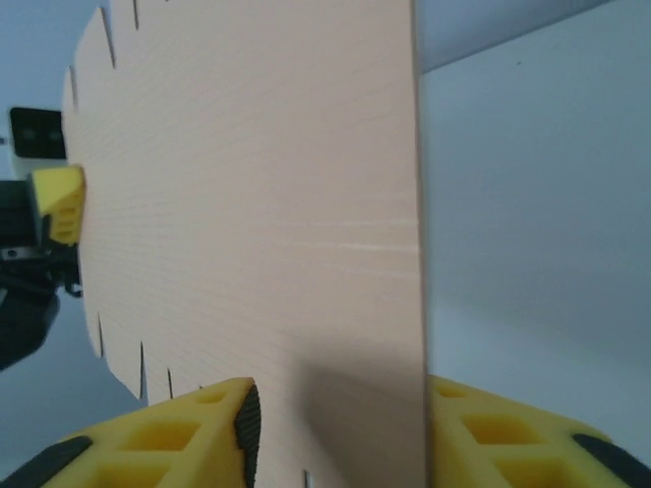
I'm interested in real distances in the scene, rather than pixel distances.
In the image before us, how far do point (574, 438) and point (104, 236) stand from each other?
0.280 metres

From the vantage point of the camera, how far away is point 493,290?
1.161 ft

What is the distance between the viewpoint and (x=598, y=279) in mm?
291

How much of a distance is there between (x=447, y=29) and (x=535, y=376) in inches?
20.76

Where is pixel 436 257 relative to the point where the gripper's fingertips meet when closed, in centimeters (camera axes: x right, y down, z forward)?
(11.7, -2.0, 33.5)

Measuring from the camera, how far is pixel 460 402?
7.5 centimetres

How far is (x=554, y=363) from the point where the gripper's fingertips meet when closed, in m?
0.255

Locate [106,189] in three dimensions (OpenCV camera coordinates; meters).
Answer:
(-0.140, -0.034, 0.250)

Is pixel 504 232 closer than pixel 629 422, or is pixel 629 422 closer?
pixel 629 422

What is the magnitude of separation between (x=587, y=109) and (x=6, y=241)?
19.36 inches

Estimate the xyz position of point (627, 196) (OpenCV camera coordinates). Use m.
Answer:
(0.232, -0.036, 0.305)

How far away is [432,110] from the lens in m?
0.587

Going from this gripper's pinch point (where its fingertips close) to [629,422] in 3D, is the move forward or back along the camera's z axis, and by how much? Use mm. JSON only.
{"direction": "forward", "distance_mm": 142}

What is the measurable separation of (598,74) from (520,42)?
15.4cm

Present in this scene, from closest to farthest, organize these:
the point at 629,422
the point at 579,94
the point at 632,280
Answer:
the point at 629,422
the point at 632,280
the point at 579,94

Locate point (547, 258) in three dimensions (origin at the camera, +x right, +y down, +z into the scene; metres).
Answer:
(0.184, 0.013, 0.329)

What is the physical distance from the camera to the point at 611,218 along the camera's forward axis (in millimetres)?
305

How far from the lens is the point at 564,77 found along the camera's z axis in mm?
418

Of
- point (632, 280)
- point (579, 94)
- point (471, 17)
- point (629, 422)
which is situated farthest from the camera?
point (471, 17)

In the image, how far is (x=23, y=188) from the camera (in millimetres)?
266

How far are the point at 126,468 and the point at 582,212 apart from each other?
0.366 metres

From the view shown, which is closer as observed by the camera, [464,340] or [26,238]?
[26,238]

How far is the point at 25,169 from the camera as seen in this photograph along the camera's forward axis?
0.994ft

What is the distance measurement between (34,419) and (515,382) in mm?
1266

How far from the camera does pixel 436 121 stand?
56.4 cm

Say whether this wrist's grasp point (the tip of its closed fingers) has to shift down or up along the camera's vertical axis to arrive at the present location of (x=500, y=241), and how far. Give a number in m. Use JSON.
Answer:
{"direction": "up", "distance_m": 0.038}

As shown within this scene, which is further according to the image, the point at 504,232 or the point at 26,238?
the point at 504,232
